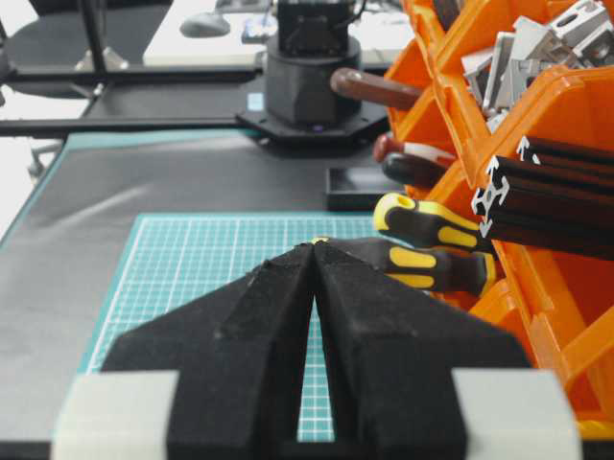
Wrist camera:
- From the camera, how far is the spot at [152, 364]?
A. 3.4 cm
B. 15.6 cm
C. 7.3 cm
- C.
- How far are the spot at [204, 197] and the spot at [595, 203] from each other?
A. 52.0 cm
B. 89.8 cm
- A.
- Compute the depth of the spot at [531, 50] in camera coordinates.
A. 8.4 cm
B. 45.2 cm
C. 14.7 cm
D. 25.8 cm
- D.
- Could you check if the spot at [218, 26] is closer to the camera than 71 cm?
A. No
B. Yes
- A.
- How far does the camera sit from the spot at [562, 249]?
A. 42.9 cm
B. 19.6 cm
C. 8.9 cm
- B.
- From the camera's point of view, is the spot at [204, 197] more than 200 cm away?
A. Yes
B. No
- B.
